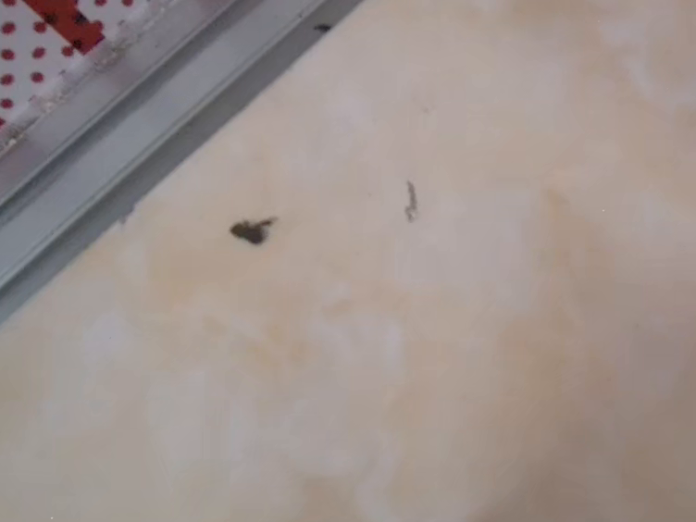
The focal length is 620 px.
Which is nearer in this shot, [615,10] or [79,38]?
[615,10]

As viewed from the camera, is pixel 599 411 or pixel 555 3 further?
pixel 555 3

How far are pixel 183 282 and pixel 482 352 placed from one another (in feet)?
0.18

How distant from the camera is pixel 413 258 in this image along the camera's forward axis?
0.381 ft

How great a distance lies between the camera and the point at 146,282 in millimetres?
127

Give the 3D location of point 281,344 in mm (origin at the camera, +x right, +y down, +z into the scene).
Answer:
(-11, 15, 118)

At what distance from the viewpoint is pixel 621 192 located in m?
0.11

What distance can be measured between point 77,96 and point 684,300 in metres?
0.17

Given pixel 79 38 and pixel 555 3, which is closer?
pixel 555 3

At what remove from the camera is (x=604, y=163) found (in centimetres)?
11.2

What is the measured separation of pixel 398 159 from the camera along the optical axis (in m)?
0.12

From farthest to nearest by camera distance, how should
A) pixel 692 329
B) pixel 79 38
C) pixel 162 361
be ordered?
1. pixel 79 38
2. pixel 162 361
3. pixel 692 329

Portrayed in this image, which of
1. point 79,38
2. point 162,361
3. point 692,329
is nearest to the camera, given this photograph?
point 692,329

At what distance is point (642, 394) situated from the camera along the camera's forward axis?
0.10m

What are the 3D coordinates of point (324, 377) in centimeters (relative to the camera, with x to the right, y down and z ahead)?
(-0.3, 2.0, 11.4)

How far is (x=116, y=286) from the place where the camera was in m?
0.13

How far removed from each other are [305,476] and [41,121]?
5.41 inches

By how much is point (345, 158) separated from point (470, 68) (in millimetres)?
29

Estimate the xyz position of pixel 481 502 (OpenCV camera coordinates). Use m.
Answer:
(0.023, 0.039, 0.102)

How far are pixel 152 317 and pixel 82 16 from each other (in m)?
0.10

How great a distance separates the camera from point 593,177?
0.11 m

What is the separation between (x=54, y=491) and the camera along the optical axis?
12.1cm
